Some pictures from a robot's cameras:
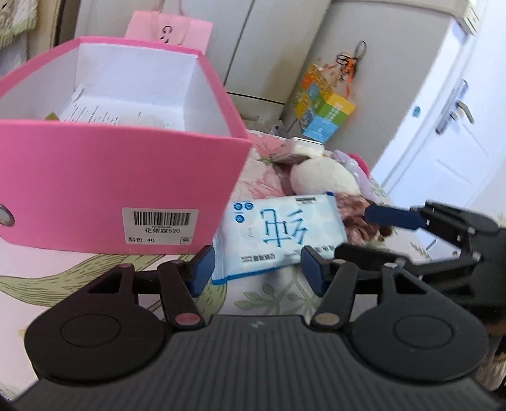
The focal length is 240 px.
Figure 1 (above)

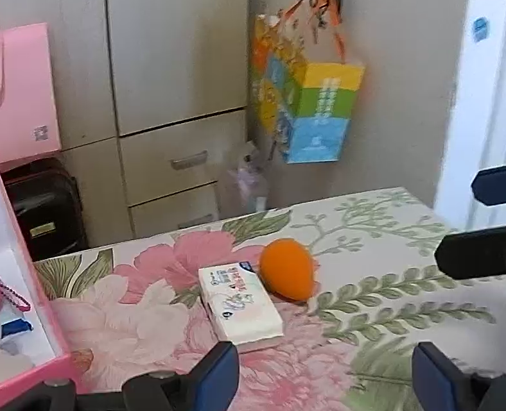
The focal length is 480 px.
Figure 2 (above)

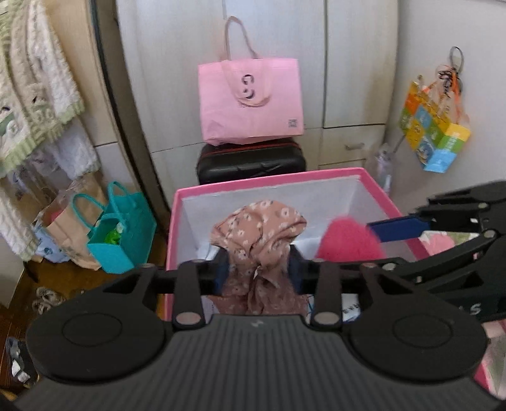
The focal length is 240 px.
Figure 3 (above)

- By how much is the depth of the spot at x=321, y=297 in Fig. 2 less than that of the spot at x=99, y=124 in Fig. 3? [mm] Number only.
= 470
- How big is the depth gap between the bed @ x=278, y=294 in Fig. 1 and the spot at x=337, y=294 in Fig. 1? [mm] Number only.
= 116
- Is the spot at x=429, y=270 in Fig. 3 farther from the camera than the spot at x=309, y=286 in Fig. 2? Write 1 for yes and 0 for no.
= 0
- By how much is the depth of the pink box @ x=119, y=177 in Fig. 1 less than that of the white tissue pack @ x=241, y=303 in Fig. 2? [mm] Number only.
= 222
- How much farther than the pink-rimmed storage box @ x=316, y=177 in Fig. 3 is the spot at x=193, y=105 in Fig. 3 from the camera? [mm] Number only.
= 535
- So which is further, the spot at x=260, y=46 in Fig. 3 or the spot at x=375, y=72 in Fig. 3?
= spot at x=375, y=72 in Fig. 3
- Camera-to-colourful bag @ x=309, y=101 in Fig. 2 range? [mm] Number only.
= 802
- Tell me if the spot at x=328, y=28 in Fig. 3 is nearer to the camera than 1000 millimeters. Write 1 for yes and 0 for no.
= 1
